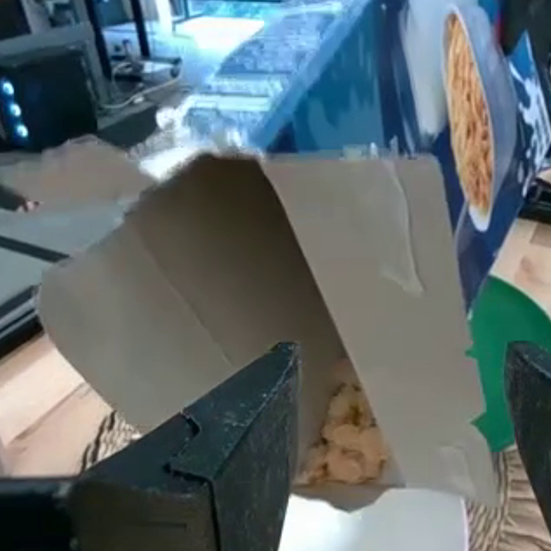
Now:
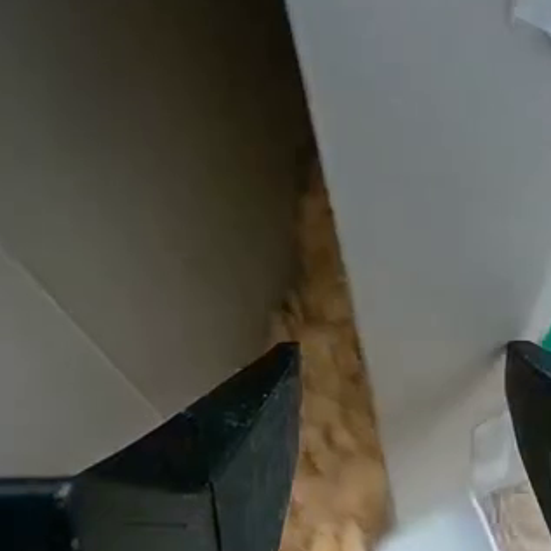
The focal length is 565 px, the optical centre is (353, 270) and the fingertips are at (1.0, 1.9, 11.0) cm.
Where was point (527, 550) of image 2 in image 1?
[521, 532]
